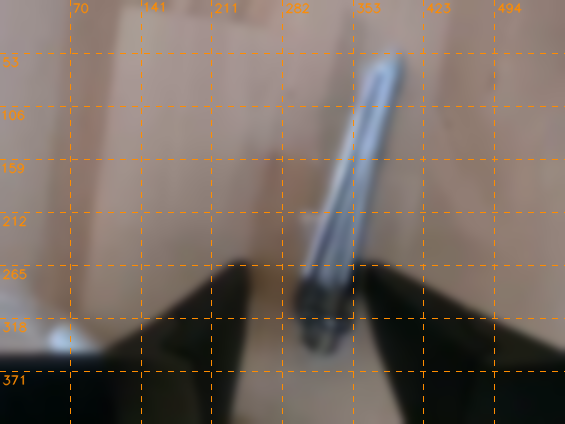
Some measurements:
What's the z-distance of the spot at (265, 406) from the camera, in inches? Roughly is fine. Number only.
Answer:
4
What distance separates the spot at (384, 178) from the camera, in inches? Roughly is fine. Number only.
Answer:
4
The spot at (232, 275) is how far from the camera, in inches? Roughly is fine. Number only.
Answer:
4
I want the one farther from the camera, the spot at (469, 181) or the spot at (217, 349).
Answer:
spot at (469, 181)
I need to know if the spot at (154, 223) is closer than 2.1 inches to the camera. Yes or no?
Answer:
No
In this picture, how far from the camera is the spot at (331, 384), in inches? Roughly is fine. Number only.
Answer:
4
